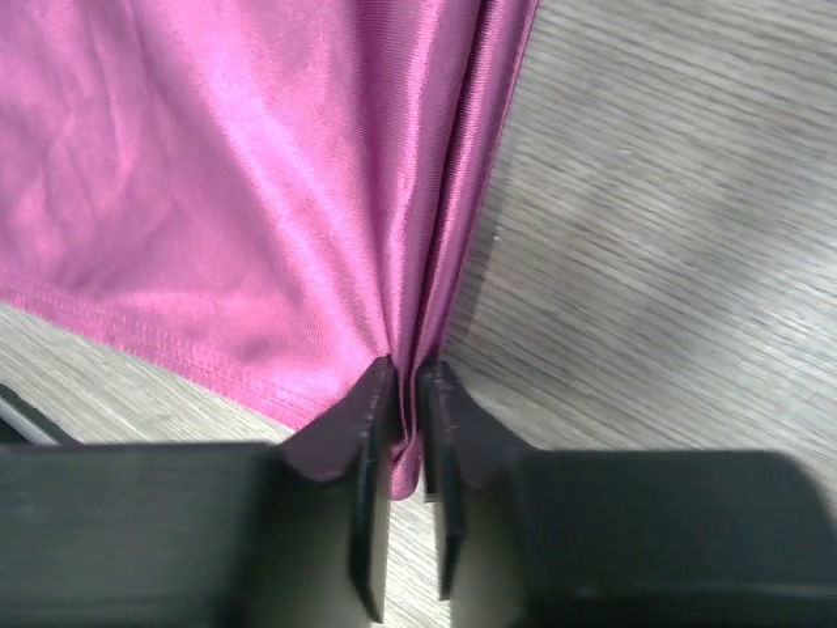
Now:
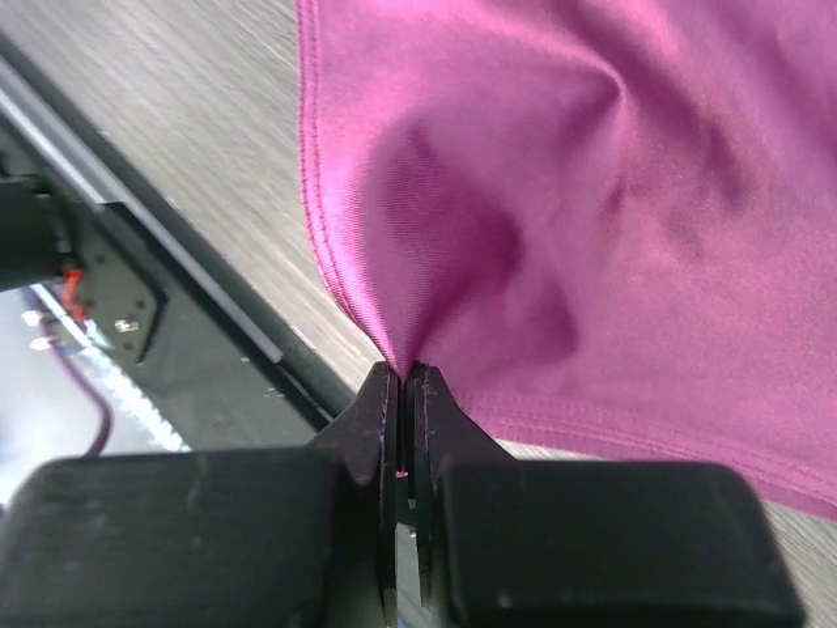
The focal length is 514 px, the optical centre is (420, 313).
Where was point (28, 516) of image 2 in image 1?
on the gripper
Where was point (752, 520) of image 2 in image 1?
on the gripper
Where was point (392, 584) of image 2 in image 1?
on the gripper
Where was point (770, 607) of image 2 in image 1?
on the gripper
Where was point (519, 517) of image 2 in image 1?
on the gripper
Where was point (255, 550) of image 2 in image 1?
on the gripper
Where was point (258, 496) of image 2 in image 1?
on the gripper
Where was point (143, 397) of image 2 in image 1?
out of view
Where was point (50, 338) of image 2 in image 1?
out of view
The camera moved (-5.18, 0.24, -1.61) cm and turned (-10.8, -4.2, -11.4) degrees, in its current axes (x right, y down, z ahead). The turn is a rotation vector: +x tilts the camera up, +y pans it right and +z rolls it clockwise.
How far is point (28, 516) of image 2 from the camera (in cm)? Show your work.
Match in image 1: it moves with the camera, so can't triangulate
Estimated depth ≈ 3.2 cm
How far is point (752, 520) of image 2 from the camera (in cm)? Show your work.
Match in image 1: it moves with the camera, so can't triangulate
Estimated depth ≈ 3.2 cm
